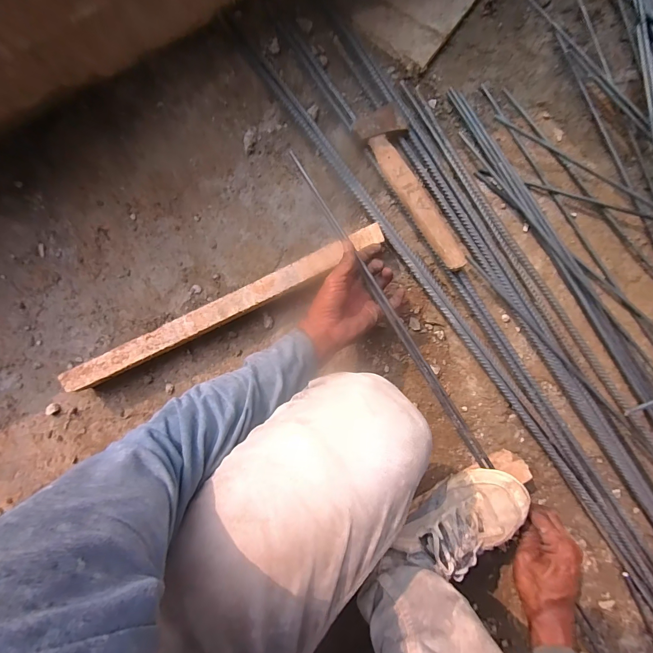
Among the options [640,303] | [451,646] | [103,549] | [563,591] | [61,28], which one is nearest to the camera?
[103,549]

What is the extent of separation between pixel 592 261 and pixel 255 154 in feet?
1.873

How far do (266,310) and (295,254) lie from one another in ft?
0.357

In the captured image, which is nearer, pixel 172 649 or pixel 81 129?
pixel 172 649

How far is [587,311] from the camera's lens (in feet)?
1.803

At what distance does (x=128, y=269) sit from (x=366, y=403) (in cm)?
51.2

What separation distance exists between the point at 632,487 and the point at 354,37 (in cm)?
83.1

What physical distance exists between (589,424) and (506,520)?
0.226m

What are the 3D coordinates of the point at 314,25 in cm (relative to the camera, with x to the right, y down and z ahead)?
(-1.9, -48.6, 57.1)

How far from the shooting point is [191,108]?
1.863ft

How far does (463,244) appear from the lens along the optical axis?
56.2 centimetres

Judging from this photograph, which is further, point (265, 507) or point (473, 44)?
point (473, 44)

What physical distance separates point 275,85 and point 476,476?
639 mm

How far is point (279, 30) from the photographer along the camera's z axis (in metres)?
0.569

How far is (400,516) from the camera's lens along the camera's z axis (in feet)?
1.003

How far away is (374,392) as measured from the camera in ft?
1.025

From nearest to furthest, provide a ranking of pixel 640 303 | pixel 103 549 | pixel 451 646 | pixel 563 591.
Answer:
pixel 103 549, pixel 451 646, pixel 563 591, pixel 640 303

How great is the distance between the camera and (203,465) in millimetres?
330

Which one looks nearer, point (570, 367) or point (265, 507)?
point (265, 507)

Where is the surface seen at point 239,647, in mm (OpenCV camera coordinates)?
(-69, 254, 281)

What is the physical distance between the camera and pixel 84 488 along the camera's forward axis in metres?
0.221

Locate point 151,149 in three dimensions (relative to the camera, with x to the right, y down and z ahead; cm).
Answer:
(-28.6, -28.9, 57.9)

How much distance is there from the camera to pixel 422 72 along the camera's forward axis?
57.0cm
